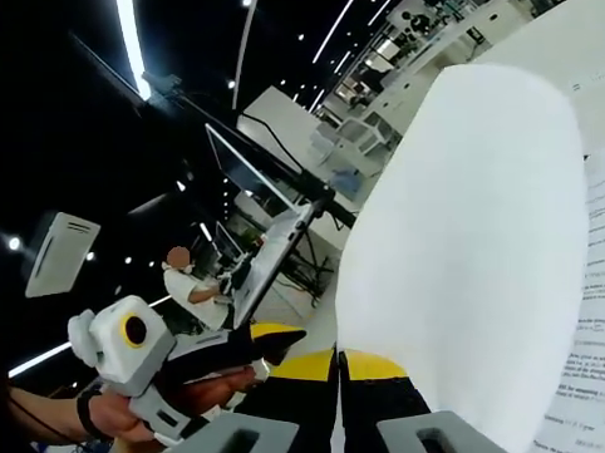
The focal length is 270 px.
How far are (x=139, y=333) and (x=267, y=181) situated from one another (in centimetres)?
33.0

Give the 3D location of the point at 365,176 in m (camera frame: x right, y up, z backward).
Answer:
(0.880, 0.713, -3.616)

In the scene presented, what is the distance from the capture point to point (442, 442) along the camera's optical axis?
42 mm

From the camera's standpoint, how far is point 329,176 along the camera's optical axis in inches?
164.65

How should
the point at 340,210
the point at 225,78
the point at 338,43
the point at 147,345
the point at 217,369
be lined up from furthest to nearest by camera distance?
the point at 338,43 → the point at 225,78 → the point at 340,210 → the point at 217,369 → the point at 147,345

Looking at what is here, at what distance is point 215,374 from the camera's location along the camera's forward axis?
21.5 centimetres

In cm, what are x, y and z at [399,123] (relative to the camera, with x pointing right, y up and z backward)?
(100.0, 110.4, -252.7)

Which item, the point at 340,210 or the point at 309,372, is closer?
the point at 309,372

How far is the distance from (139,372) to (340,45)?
6.08m

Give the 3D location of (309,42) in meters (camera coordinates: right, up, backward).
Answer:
(0.023, 3.596, -4.276)

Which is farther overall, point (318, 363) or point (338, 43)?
point (338, 43)

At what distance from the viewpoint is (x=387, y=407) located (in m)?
0.07

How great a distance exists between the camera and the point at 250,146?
0.61 metres

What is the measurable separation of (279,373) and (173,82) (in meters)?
0.73

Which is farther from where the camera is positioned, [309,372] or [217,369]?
[217,369]

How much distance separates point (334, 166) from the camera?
4100mm

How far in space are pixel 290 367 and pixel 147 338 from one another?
157mm

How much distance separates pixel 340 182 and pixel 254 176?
3519 millimetres

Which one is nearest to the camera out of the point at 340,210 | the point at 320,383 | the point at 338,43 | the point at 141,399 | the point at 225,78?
the point at 320,383

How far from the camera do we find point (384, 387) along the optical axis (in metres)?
0.08

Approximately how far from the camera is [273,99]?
4539mm

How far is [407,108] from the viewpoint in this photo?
230.9cm

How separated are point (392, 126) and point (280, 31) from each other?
2.73 metres
